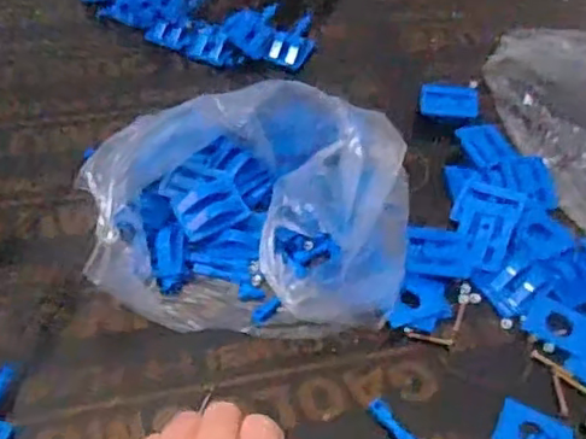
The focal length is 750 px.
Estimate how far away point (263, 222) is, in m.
0.437
